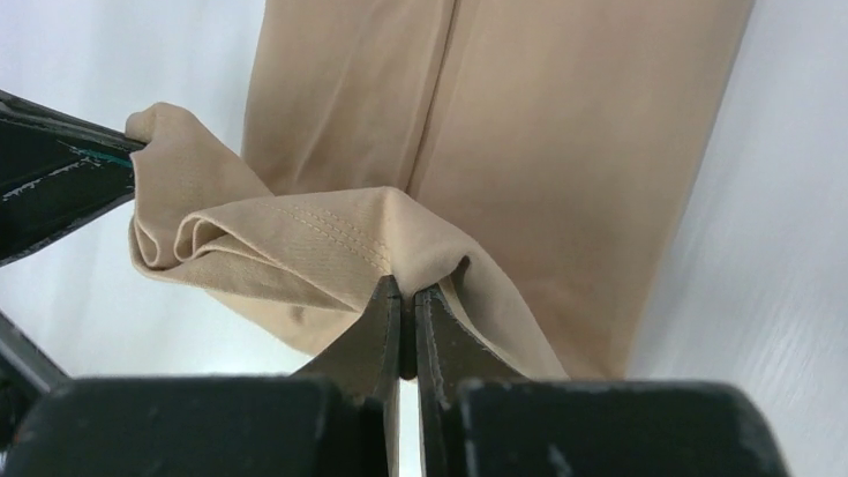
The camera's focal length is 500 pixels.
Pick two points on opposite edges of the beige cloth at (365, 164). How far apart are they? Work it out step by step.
Physical size: about 21.4 cm
Opposite edges: (135, 164), (697, 164)
Size in pixels = 697 - 135 = 562 px
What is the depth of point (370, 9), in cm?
26.7
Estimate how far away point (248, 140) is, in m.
0.314
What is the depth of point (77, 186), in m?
0.207
